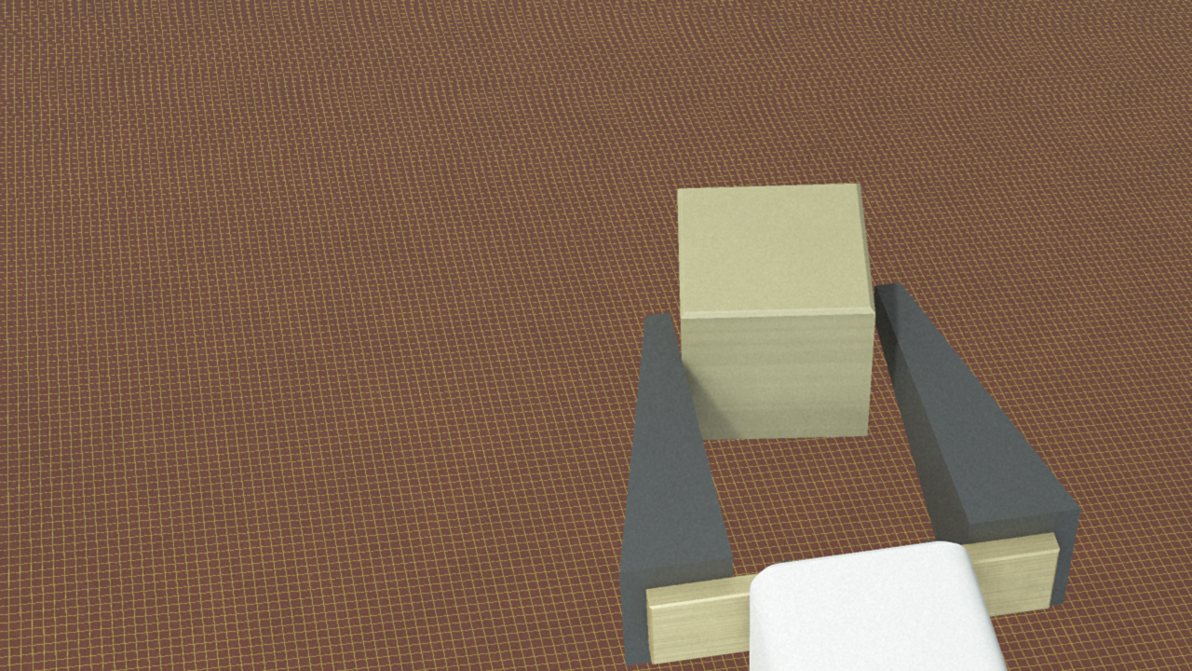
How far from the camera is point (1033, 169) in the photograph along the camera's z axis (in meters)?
2.264

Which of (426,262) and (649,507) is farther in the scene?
(426,262)

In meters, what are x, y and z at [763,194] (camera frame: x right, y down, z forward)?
(0.045, -0.038, 0.564)

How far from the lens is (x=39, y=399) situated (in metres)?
1.877

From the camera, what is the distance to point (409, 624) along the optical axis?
1.707 m

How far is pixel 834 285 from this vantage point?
53.8 cm

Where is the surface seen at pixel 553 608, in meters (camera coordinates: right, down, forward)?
(-0.035, 0.228, 1.733)

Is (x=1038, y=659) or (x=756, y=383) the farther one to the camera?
(x=1038, y=659)

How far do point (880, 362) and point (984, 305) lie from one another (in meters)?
0.151

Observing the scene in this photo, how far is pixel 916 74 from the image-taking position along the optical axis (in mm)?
2390

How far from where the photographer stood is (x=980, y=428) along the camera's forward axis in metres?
0.516

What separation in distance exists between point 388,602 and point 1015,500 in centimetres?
127.2

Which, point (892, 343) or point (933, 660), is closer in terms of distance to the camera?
point (933, 660)

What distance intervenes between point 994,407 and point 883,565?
0.220 ft

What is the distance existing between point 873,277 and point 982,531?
1.622 m

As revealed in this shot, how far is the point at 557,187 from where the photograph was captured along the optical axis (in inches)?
85.62

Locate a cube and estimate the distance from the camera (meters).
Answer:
[776,310], 0.533 meters

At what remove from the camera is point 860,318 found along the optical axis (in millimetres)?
533
